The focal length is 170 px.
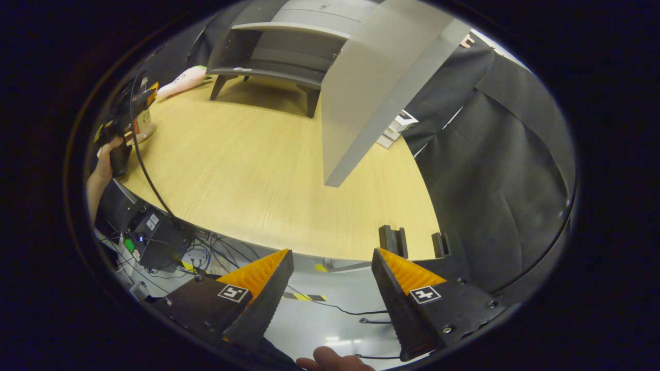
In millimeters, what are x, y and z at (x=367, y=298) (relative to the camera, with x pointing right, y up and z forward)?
(249, -830, 861)

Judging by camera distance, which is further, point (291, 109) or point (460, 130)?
point (460, 130)

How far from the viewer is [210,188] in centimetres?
20.7

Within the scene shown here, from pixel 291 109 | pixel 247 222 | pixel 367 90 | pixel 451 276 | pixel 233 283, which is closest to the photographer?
pixel 233 283

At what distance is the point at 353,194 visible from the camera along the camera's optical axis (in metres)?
0.321

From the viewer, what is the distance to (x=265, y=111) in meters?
0.379

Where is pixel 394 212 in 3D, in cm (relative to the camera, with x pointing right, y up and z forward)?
(13.9, -5.6, 33.7)

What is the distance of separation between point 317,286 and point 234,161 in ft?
2.958

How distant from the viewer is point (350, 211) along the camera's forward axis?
292mm

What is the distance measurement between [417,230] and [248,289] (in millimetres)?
359

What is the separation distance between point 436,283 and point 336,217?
0.686 feet

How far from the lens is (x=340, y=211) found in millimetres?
284

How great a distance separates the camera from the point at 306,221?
247 mm

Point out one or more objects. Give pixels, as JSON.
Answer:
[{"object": "box", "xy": [154, 237]}, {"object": "bottle", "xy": [143, 117]}]

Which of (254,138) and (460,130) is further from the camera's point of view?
(460,130)

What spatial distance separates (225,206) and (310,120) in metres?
0.349

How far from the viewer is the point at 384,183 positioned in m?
0.384

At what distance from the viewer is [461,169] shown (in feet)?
2.322
